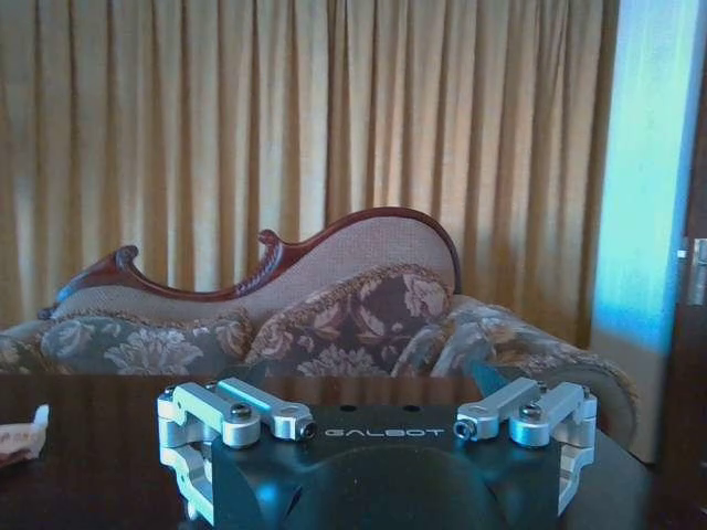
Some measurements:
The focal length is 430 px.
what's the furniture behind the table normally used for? It's a sofa, so it's for sitting or lounging on.
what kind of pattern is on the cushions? They have a floral pattern with pale flowers on a darker background.
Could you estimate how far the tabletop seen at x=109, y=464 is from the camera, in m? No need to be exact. 0.4 m
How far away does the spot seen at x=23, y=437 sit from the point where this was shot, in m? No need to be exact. 0.4 m
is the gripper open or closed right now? It looks open, with the two jaws spread well apart.
